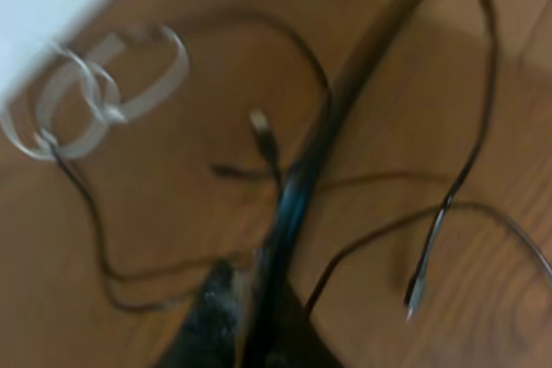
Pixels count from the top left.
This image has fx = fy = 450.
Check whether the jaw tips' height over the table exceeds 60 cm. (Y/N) N
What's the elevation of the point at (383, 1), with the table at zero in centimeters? 0.0 cm
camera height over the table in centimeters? 37.0 cm
